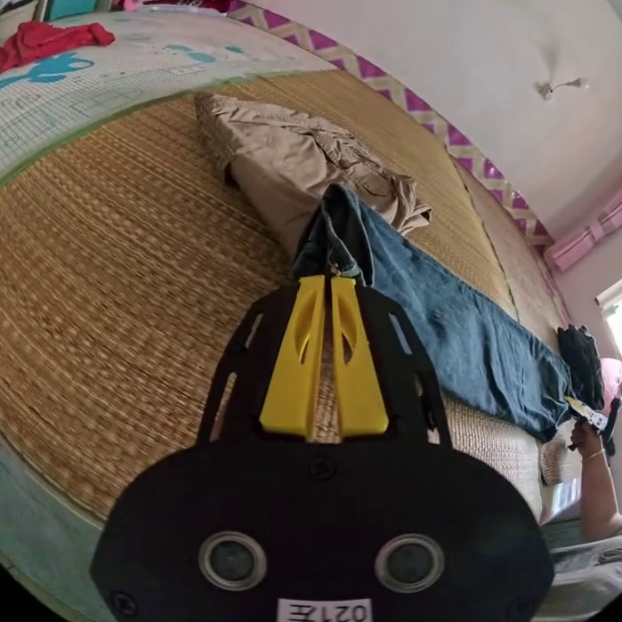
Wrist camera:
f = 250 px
Camera distance of the tan garment at x=300, y=152 in centimetres? A rough figure will do. Leave out the unit.

43

What is the distance between the camera and the jeans at x=469, y=339 in centimetres? A rough figure will do. Leave out the unit.

47

Determine whether the point at x=500, y=149 or the point at x=282, y=252 is closer to the camera.

point at x=282, y=252

camera to the point at x=236, y=125 distance pls
Report lengths in centimetres. A rough figure will do. Leave out the unit.

34

Which is farther away in this picture, the point at x=378, y=128 or the point at x=424, y=273?

point at x=378, y=128

